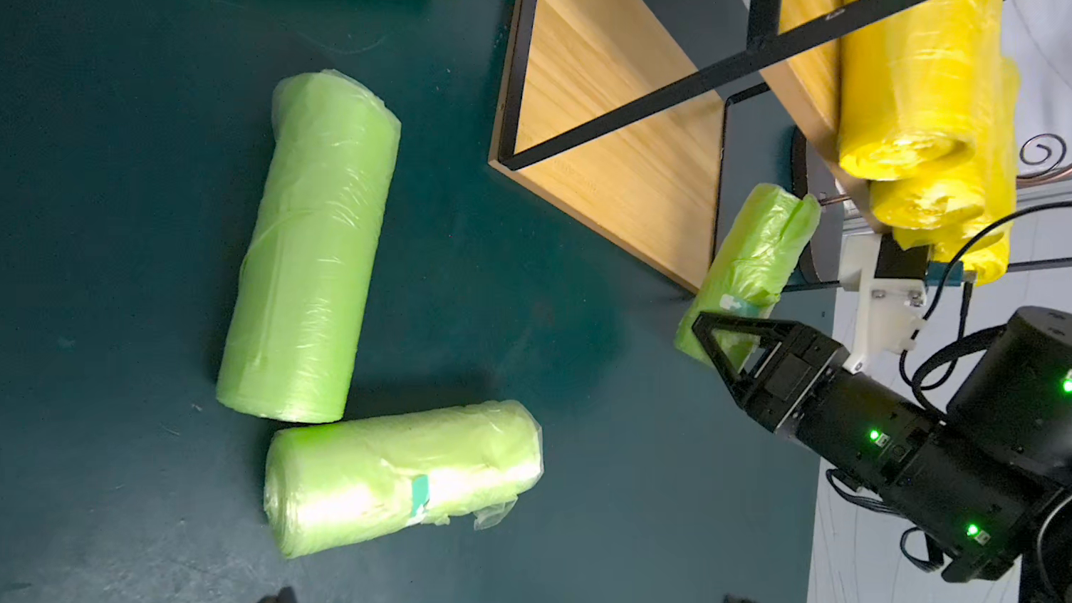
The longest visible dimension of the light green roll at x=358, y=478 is 5.4 inches.
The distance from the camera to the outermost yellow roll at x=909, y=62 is 7.7 inches.
